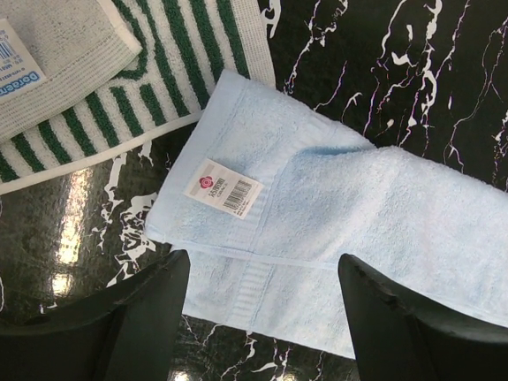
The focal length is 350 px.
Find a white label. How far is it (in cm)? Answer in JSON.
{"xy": [216, 186], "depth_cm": 23.0}
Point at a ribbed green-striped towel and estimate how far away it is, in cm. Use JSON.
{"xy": [191, 39], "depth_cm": 21.4}
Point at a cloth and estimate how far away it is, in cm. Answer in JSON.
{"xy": [462, 242], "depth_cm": 32.0}
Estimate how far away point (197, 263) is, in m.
0.258
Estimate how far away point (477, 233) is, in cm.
32.5
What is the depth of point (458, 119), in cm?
29.5
